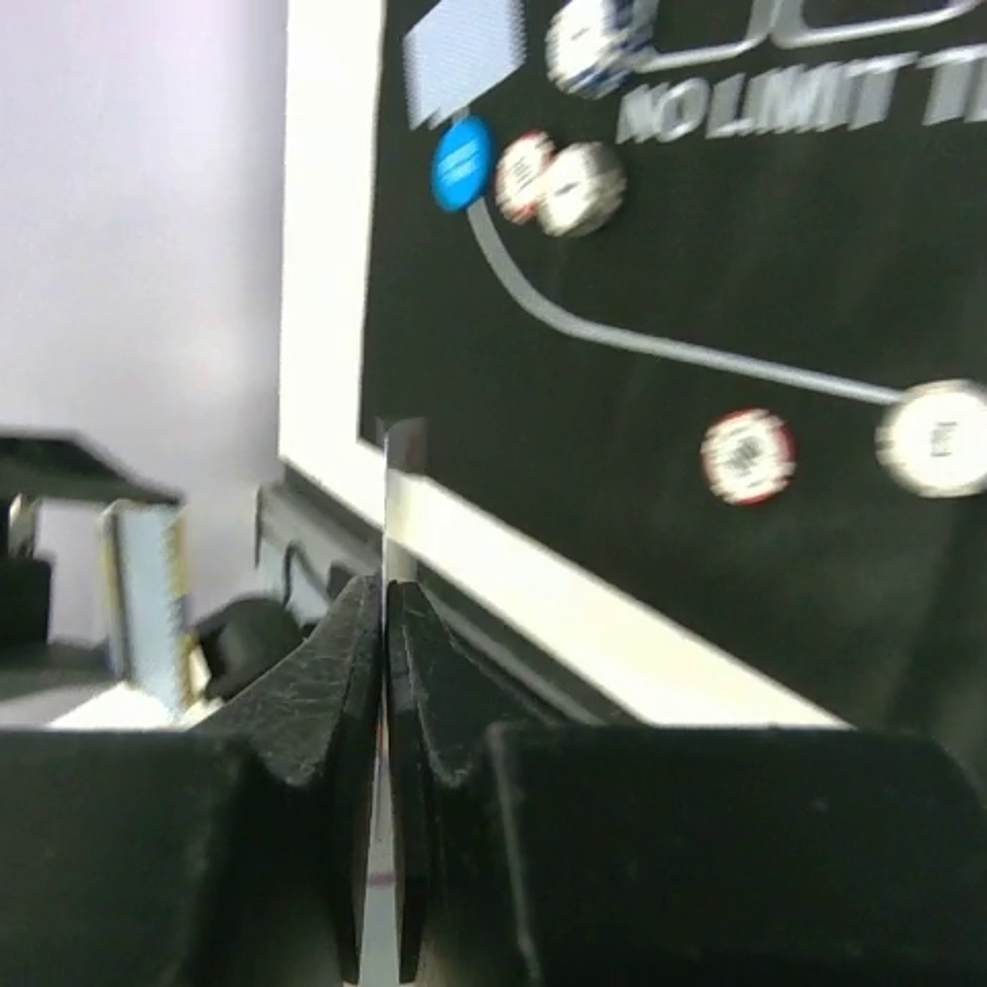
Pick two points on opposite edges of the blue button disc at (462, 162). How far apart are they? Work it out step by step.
Physical size ≈ 5.3 cm
Opposite edges: (462, 118), (462, 208)
Size in pixels = 208 − 118 = 90 px
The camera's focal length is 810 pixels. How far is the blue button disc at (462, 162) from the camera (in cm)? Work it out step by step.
Depth = focal length × physical size / size in pixels = 810 × 5.3 / 90 = 47.7 cm
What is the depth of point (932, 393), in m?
0.276
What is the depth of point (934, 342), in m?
0.277
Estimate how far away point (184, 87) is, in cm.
71.8
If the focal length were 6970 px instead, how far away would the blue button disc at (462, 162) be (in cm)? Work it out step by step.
Depth = focal length × physical size / size in pixels = 6970 × 5.3 / 90 = 410.5 cm
